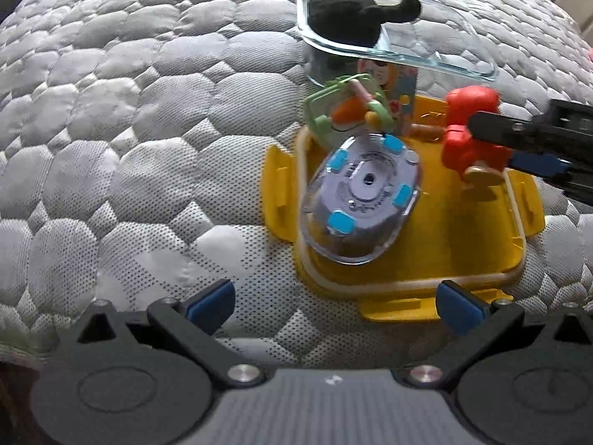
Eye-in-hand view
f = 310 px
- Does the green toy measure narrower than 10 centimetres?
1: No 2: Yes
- 2
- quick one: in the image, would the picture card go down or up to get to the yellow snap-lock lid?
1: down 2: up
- 1
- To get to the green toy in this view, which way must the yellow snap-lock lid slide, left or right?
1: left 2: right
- 1
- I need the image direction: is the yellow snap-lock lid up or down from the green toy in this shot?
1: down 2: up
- 1
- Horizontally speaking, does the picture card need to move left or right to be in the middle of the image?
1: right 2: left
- 2
